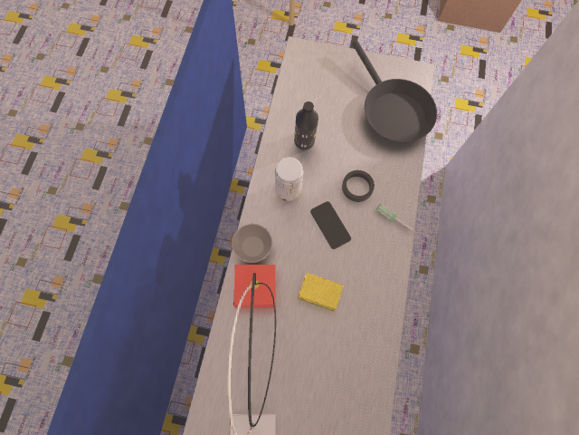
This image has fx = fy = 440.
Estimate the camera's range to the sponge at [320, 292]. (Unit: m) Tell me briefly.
1.25 metres from the camera.
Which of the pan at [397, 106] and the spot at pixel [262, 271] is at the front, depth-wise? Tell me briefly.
Looks like the spot at pixel [262, 271].
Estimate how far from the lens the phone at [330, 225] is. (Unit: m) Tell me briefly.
Approximately 1.35 metres.
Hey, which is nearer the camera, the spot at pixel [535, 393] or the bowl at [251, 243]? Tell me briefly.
The spot at pixel [535, 393].
